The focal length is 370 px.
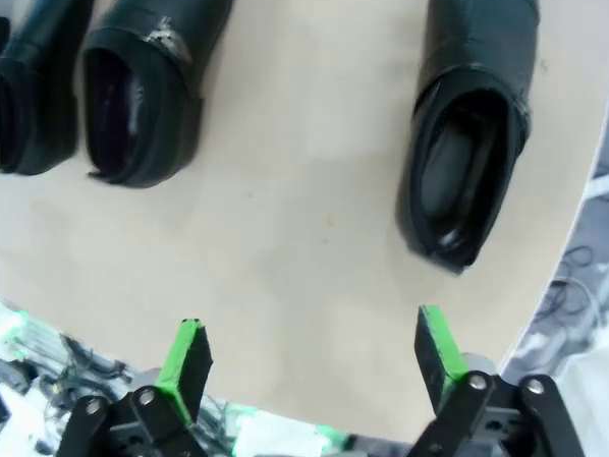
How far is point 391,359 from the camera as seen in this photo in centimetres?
37.2

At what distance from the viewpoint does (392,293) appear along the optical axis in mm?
341

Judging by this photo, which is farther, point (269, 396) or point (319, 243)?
point (269, 396)

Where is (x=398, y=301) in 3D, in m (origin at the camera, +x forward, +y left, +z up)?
(0.343, -0.091, -0.070)

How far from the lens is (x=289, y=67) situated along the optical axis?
28.4 centimetres

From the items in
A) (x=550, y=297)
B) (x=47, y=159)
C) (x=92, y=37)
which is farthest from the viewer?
(x=550, y=297)

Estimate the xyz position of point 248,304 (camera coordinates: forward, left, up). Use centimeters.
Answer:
(38.1, 5.9, -8.0)

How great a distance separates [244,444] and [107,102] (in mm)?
596

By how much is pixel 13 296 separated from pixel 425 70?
691 mm

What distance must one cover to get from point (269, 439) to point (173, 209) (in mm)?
456

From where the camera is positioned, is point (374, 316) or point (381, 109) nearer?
point (381, 109)

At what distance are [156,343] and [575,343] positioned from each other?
5.371 ft

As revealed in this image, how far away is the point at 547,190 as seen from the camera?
27.2 centimetres

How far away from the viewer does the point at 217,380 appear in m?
0.440

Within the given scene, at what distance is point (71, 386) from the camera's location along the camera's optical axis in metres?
0.732

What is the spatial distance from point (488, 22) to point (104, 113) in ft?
0.935

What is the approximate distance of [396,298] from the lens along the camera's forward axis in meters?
0.343

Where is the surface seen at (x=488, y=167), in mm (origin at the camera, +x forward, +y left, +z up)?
(228, -125, 42)

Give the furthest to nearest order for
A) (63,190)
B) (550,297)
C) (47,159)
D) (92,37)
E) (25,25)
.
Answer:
1. (550,297)
2. (63,190)
3. (47,159)
4. (25,25)
5. (92,37)

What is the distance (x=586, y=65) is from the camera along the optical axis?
0.222m

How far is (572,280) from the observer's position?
1159mm

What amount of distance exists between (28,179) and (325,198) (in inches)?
15.62

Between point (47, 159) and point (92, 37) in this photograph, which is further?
point (47, 159)
